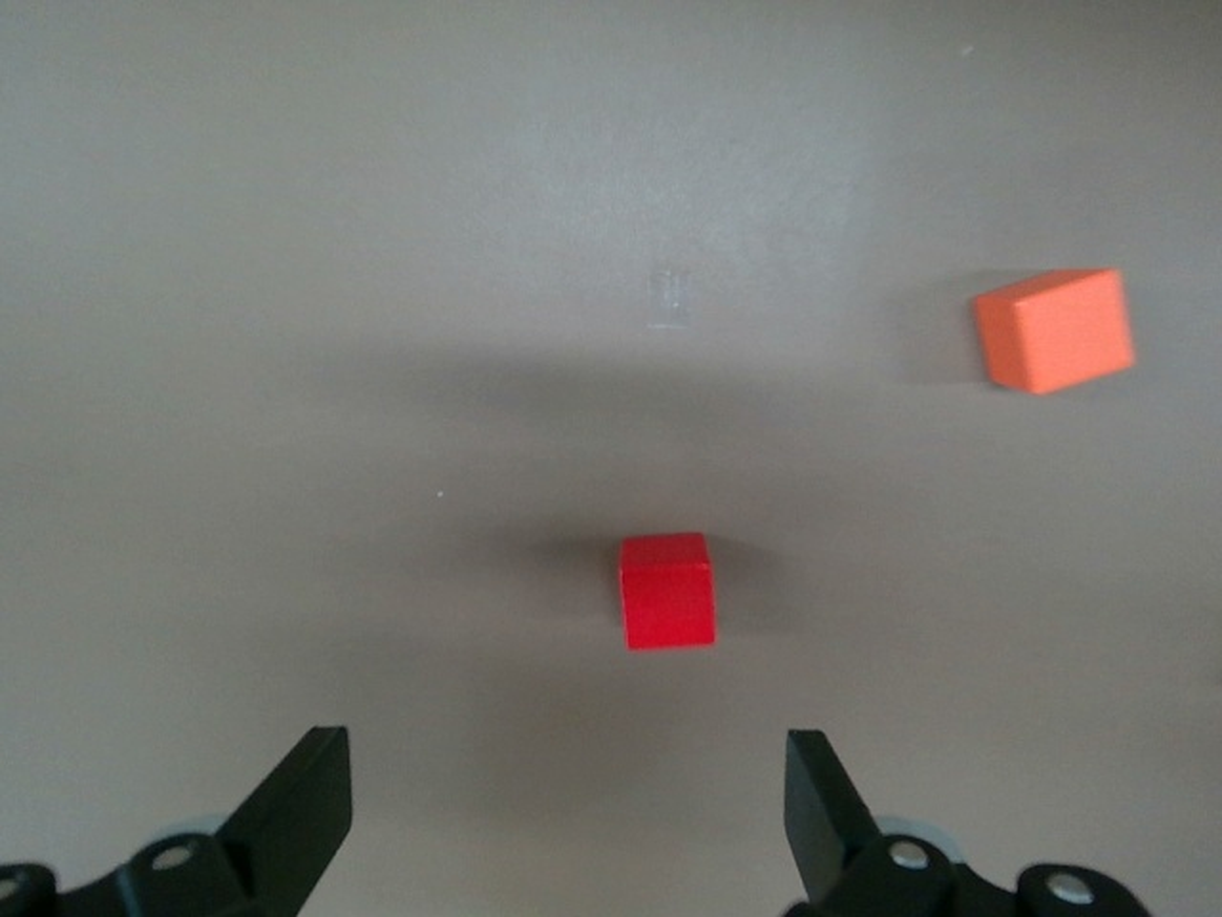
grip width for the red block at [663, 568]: 5.0 cm
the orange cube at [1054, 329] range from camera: 35.8 cm
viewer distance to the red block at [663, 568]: 40.0 cm
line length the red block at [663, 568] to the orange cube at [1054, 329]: 22.8 cm
